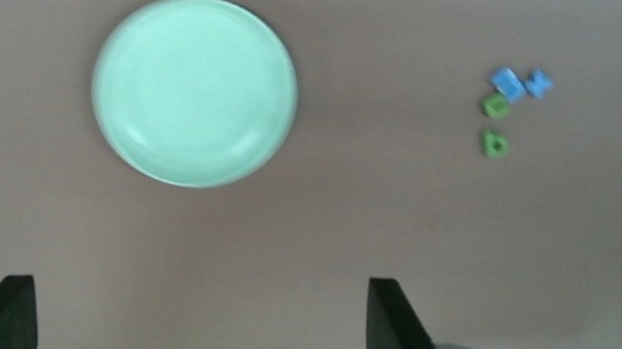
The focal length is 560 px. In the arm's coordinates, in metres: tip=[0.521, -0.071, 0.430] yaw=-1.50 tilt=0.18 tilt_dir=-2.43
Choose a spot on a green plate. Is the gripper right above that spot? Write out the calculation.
Green plate: at (195, 77)
Where the gripper would land: (179, 61)
Offset right in the picture: about 0.016 m
Offset up in the picture: about -0.017 m
Picture right, in the arm's axes = (cos(yaw), sin(yaw)) = (cos(-1.50), sin(-1.50)) = (0.071, -0.997)
Picture up, in the arm's axes = (-sin(yaw), cos(yaw)) = (0.997, 0.071)
Move = offset right * picture right + offset up * picture up = 0.016 * (0.071, -0.997) + (-0.017) * (0.997, 0.071) = (-0.016, -0.017) m
New position = tip + move = (0.521, -0.071) + (-0.016, -0.017) = (0.505, -0.088) m
Distance to move = sqrt((-0.016)^2 + (-0.017)^2) = 0.023 m
Lined up (within 0.02 m)? 0.023 >= 0.02, so no
